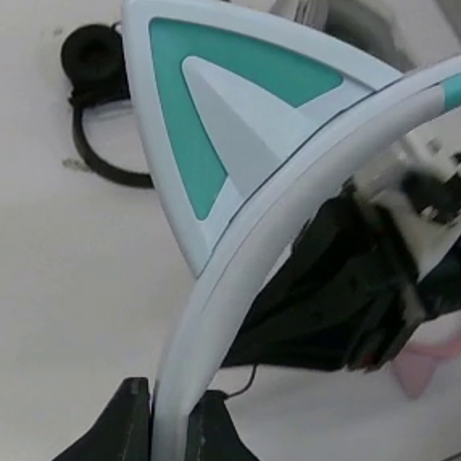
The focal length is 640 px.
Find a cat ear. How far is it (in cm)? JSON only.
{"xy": [234, 86], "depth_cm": 11.4}
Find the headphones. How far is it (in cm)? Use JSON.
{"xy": [261, 112], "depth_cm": 11.5}
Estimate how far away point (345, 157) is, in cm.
11.4
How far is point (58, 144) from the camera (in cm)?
61.4
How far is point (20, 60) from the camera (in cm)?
63.6
